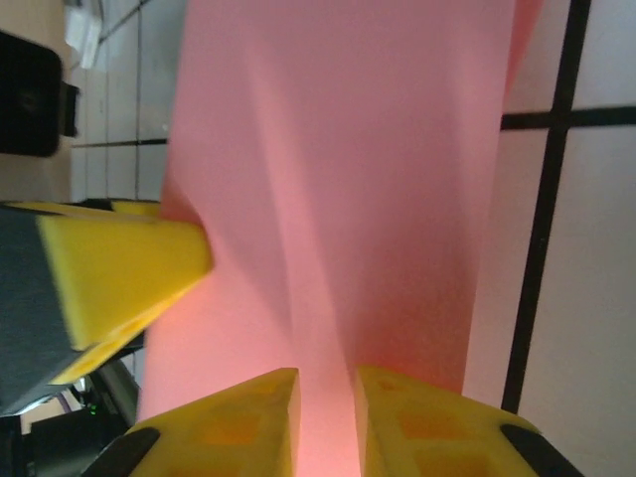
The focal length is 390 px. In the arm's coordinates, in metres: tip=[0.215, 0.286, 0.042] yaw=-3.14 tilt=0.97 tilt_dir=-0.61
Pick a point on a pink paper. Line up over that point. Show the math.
Pink paper: at (332, 148)
Where the gripper would land: (350, 380)
Gap right in the picture ≈ -0.004 m
Gap up in the picture ≈ 0.059 m
Picture right, in the arm's axes = (cos(yaw), sin(yaw)) = (cos(-3.14), sin(-3.14)) = (-1.000, -0.002)
Picture up, in the arm's axes = (-sin(yaw), cos(yaw)) = (0.002, -1.000)
Move = gap right · picture right + gap up · picture up = -0.004 · (-1.000, -0.002) + 0.059 · (0.002, -1.000) = (0.004, -0.059) m
Target = tip + move = (0.215, 0.286) + (0.004, -0.059) = (0.219, 0.227) m
Length of the move = √(0.004² + (-0.059)²) = 0.059 m
Lined up to begin with (within 0.02 m)? 0.059 ≥ 0.02, so no
